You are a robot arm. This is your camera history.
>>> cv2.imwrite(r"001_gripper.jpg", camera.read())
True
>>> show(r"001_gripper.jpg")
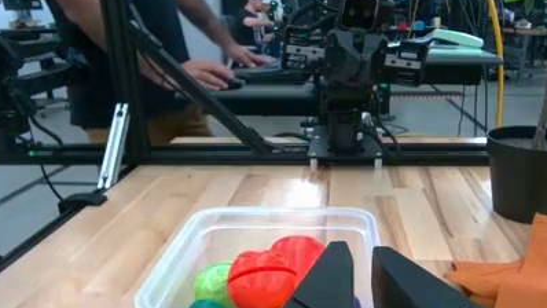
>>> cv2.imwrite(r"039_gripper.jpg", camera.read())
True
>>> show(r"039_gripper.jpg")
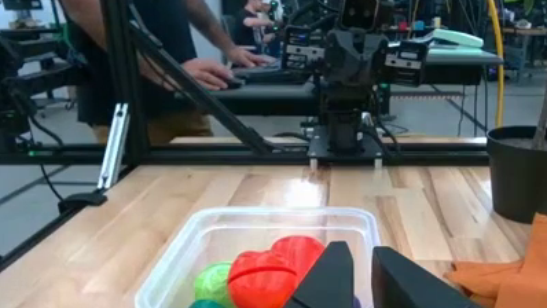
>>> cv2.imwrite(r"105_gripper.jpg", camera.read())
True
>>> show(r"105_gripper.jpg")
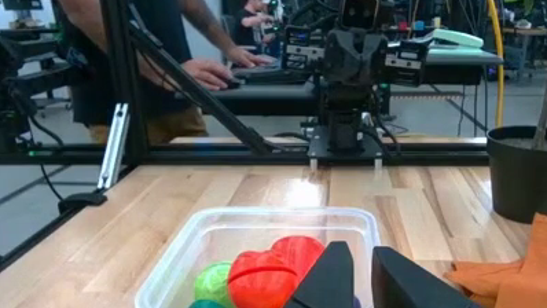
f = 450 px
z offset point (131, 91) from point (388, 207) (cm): 19.8
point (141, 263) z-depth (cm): 47.8
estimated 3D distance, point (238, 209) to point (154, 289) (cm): 13.4
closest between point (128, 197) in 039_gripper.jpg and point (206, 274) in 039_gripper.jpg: point (206, 274) in 039_gripper.jpg
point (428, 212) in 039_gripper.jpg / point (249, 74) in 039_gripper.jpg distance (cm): 79.8
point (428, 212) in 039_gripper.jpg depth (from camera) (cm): 56.0
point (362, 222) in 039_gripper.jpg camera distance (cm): 39.7
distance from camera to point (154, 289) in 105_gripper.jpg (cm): 30.9
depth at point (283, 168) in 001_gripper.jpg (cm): 75.6
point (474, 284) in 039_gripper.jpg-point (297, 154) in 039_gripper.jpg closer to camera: point (474, 284) in 039_gripper.jpg
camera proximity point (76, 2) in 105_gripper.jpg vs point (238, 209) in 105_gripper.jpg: point (238, 209) in 105_gripper.jpg
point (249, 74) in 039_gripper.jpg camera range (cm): 125.5
